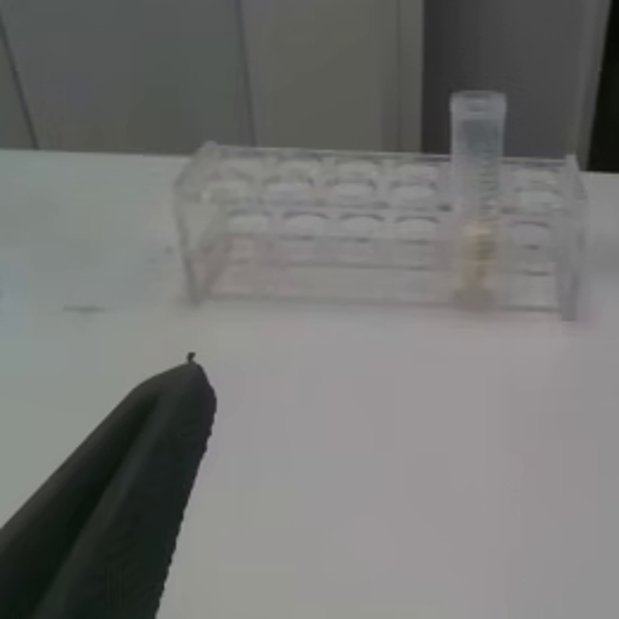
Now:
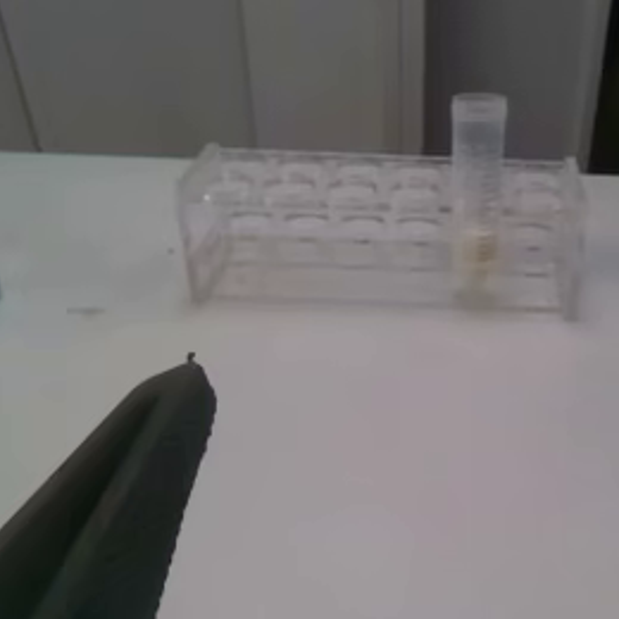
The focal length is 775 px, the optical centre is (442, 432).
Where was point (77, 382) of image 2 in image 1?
[74, 381]
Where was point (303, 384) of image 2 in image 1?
[302, 384]
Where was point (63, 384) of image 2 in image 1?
[60, 384]
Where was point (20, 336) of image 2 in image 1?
[17, 336]
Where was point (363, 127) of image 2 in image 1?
[361, 124]
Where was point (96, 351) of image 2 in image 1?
[93, 350]
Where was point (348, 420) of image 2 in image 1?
[347, 419]
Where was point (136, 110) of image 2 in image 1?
[134, 108]
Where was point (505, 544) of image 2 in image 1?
[505, 544]
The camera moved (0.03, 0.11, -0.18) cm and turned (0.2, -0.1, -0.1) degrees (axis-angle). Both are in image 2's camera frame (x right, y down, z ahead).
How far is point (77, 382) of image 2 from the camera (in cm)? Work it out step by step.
Same point in image 1: (74, 381)
Lens distortion: small
Without the rotation = (74, 381) rotated by (-0.2, 0.1, 0.1) degrees = (76, 383)
Parallax in x = 76 − 77 = -1 px, too small to triangulate
Depth by eye ≈ 41.6 cm
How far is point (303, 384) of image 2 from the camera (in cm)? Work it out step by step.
Same point in image 1: (302, 384)
Lens distortion: small
Without the rotation = (302, 384) rotated by (-0.2, 0.1, 0.1) degrees = (304, 386)
Parallax in y = 386 − 384 = 2 px, too small to triangulate
Depth by eye ≈ 42.0 cm
